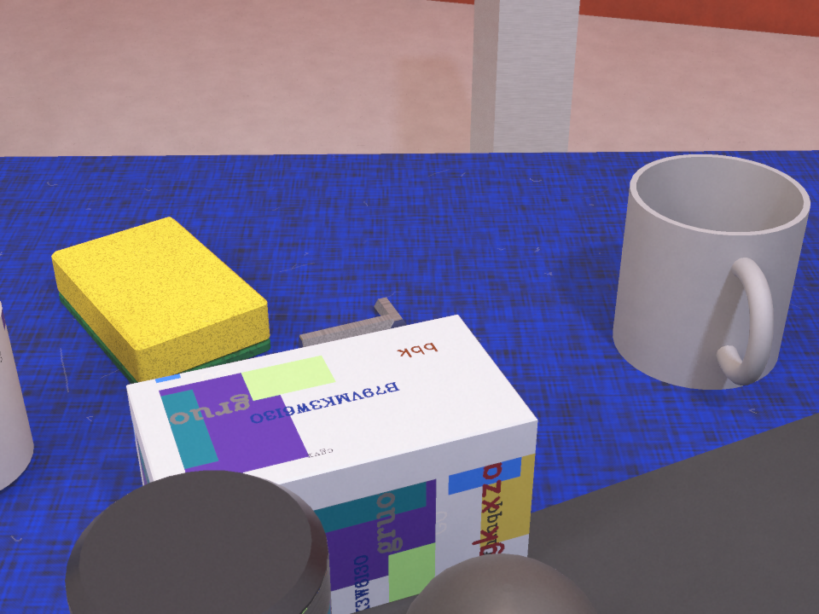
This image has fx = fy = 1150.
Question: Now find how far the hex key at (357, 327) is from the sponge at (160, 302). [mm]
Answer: Approximately 98 mm.

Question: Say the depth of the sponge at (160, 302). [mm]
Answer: Approximately 560 mm.

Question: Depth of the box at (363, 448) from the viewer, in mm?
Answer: Approximately 398 mm.

